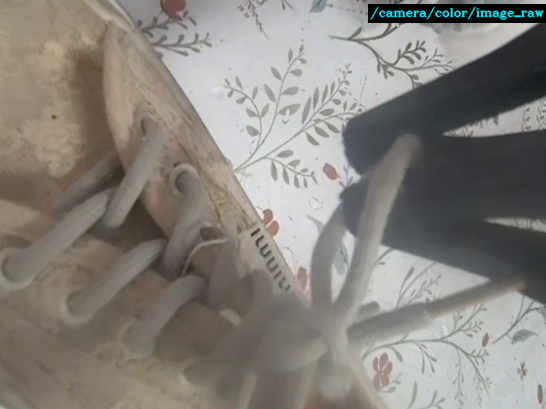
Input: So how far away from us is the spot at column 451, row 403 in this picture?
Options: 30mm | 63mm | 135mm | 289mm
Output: 289mm
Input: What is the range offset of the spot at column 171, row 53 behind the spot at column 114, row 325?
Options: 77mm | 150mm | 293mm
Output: 77mm
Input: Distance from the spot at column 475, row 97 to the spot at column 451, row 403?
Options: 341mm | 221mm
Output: 221mm
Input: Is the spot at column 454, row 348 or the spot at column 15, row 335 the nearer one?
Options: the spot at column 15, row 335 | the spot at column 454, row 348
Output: the spot at column 15, row 335
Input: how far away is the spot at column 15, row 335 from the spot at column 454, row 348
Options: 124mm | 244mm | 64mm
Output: 244mm
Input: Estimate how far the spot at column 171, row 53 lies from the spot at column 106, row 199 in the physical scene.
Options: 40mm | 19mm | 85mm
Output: 85mm
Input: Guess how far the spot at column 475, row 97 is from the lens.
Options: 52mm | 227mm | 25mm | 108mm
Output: 108mm
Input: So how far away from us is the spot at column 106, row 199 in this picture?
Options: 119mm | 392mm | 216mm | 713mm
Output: 119mm
